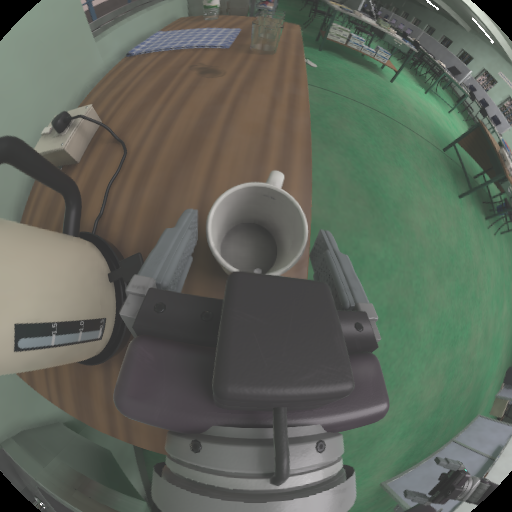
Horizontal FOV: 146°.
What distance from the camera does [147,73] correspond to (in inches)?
11.47

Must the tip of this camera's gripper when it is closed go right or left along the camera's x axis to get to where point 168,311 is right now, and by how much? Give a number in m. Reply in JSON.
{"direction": "left", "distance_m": 0.032}

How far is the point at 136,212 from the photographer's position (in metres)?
0.236

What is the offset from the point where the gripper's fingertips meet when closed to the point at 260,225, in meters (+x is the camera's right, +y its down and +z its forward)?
(0.004, -0.020, 0.088)

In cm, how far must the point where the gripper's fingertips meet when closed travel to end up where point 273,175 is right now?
5.9

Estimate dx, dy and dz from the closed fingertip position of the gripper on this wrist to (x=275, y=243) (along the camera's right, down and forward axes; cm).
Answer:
(2.2, 0.2, 8.6)

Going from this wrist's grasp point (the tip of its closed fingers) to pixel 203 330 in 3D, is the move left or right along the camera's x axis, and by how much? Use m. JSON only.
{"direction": "left", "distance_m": 0.019}

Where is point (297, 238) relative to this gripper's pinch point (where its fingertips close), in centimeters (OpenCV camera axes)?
(3.4, 0.3, 1.3)

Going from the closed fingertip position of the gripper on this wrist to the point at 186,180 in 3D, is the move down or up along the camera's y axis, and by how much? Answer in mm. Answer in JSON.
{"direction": "up", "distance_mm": 86}

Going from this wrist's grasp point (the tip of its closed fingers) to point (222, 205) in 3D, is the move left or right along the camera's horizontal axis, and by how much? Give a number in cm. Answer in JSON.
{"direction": "left", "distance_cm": 2.9}

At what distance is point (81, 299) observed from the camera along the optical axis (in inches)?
5.10

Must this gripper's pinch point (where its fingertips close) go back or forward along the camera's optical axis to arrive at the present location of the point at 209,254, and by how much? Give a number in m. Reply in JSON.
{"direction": "forward", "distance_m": 0.082}

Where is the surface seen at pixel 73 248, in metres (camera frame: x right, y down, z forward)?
(-0.180, -0.007, 0.141)

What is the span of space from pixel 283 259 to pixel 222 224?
0.070 meters

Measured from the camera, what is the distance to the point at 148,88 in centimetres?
28.1

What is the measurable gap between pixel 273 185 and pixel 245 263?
10.4 centimetres

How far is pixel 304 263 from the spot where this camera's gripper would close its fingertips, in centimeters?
11.5

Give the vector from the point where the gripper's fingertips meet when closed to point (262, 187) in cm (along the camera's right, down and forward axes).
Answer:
(0.4, -3.9, 0.3)

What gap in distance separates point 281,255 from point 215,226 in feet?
0.265

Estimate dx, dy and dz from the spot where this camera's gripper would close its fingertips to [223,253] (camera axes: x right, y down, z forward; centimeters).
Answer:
(-3.9, 1.5, 7.7)
